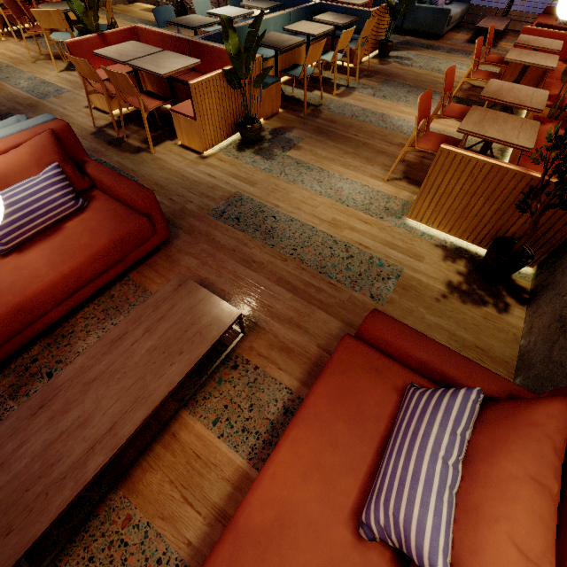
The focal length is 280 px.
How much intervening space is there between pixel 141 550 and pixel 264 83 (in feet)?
16.3

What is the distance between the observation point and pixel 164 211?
300cm

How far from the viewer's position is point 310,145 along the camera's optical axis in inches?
154

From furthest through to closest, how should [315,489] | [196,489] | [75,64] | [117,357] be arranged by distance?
[75,64] > [117,357] > [196,489] > [315,489]

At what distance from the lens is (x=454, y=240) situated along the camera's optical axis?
2855 millimetres

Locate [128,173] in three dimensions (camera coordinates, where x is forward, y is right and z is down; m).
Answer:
(3.40, -1.87, -1.32)

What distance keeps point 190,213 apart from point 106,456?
2.26 metres

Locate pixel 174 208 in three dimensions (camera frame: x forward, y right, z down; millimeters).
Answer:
(3035, -1171, -801)

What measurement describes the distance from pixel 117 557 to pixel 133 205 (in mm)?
2229

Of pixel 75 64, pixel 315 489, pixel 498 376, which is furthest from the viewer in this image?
pixel 75 64

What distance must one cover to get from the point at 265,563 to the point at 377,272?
6.93 ft

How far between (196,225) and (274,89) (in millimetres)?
2737

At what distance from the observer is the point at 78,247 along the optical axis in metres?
2.04

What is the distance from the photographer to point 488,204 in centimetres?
246

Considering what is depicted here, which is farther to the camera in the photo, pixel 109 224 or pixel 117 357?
pixel 109 224

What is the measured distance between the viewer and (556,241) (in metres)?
2.36

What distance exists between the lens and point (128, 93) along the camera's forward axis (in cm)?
330

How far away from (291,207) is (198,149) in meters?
1.63

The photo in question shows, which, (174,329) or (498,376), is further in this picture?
(174,329)

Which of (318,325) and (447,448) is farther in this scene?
(318,325)

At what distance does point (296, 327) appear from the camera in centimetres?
222

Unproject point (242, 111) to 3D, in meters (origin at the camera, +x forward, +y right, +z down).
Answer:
(3.87, -0.56, -2.35)

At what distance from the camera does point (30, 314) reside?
1840 mm
